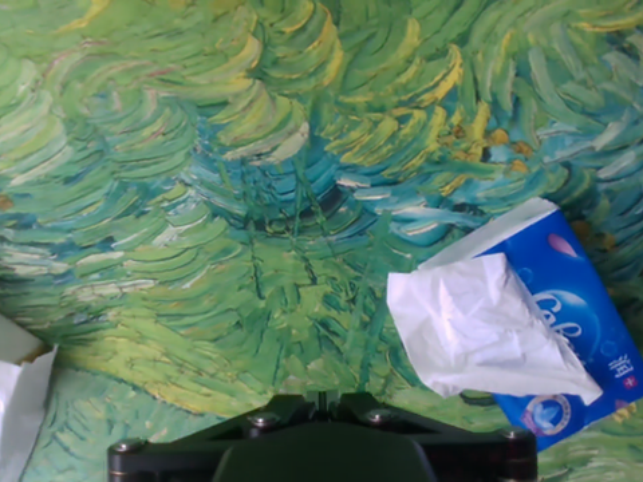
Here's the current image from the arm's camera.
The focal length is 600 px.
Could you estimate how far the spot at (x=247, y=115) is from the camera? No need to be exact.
15 in
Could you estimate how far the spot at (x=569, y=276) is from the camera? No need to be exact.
14 in
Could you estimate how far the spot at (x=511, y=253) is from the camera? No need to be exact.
14 in
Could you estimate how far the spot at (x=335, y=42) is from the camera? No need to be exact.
15 in
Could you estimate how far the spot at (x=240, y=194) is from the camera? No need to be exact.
16 in
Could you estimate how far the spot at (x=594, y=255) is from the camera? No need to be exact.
16 in
